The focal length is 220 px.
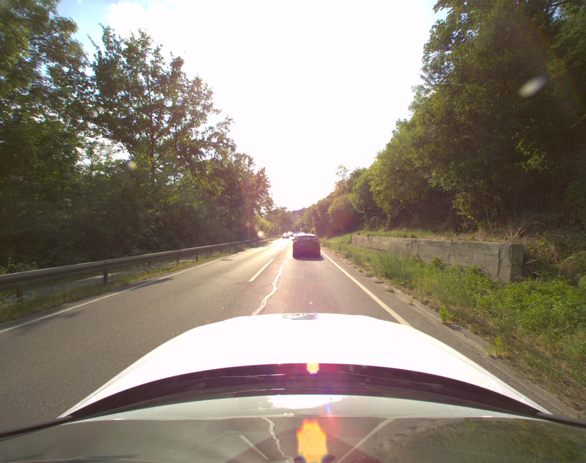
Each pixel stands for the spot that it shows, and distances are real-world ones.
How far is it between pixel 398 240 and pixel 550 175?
540 cm

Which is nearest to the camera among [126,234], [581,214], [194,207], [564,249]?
[564,249]

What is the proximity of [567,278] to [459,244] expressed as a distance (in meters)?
2.49

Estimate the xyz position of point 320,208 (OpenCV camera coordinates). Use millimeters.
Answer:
(4667, -4251, 42928)

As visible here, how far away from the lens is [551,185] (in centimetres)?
537

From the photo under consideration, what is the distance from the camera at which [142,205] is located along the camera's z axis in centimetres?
1195

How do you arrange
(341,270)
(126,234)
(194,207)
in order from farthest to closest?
(194,207)
(126,234)
(341,270)

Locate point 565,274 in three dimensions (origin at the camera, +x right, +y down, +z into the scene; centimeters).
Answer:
(501, 81, 409)

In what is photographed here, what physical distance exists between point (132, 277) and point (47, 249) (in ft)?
12.9

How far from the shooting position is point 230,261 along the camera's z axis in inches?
483

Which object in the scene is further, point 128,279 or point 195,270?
point 195,270

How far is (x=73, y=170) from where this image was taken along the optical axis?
9.31 m

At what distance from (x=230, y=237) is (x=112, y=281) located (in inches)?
860

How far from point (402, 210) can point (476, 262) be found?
10.7 meters

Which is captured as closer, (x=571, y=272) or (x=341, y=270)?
(x=571, y=272)

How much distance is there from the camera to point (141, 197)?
13.2 meters

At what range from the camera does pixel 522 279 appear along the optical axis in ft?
15.0

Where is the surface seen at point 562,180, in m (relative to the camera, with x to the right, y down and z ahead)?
(6.32, -1.17, 5.22)

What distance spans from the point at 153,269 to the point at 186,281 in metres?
4.39

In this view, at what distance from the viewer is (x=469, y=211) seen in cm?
793

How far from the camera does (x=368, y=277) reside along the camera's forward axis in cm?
743

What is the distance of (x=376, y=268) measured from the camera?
8.20m

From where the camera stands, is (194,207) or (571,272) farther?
(194,207)
